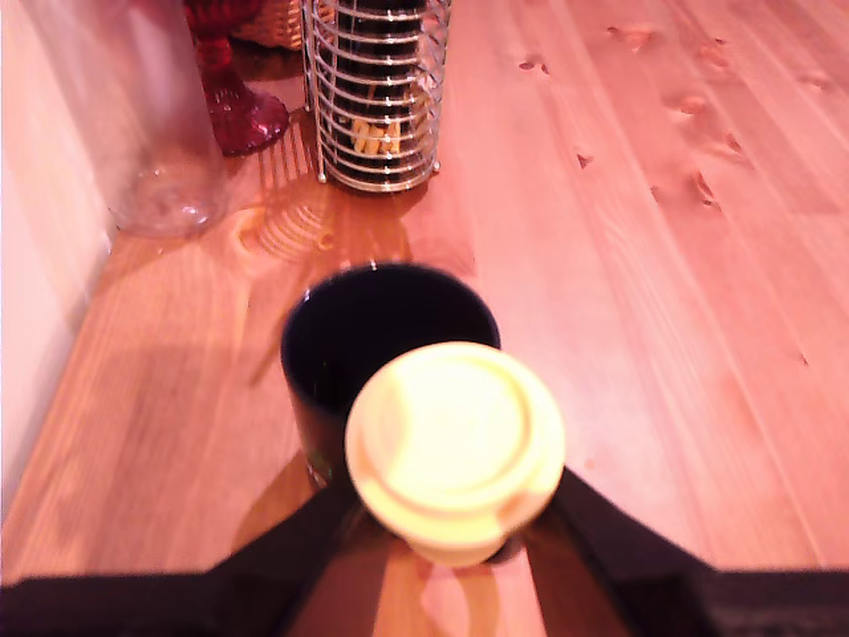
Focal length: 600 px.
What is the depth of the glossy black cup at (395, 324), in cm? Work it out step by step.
Physical size ≈ 8.2 cm
Edges: (294, 410), (453, 277)
Size in the image = sqrt((453 - 294)^2 + (410 - 277)^2) = 207 px
Depth = focal length * physical size / size in the image = 600 * 8.2 / 207 = 23.8 cm
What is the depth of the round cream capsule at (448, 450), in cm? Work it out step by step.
Physical size ≈ 3.4 cm
Edges: (376, 518), (532, 374)
Size in the image = sqrt((532 - 376)^2 + (518 - 374)^2) = 212 px
Depth = focal length * physical size / size in the image = 600 * 3.4 / 212 = 9.6 cm
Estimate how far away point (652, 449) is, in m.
0.313
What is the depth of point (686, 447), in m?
0.315
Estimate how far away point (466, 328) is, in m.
0.246
